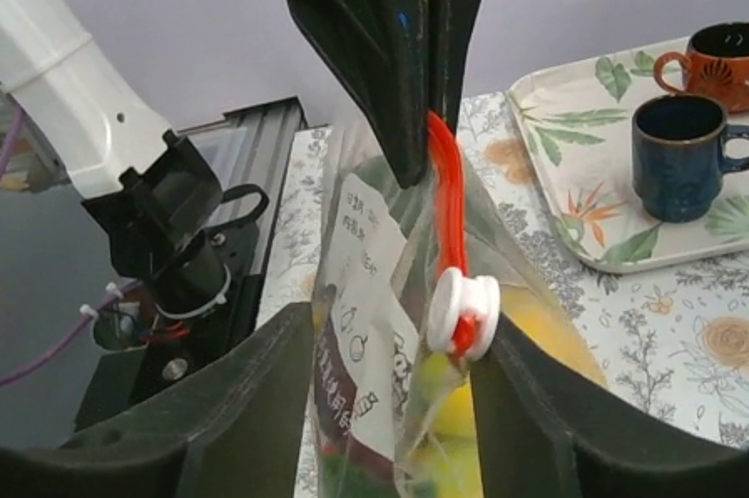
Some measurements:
If the white slider and the blue cup located at (692,154) were packed in a box in reverse order from how the photo shows them, which side would the blue cup located at (692,154) be on, right or left?
Left.
Is the white slider the wrong answer to 'which is more to the left in this image, the white slider or the blue cup located at (692,154)?'
No.
With y pointing up, when moving the mouse from the orange cup located at (729,62) to the blue cup located at (692,154), is the vertical offset positive or negative?
Negative.
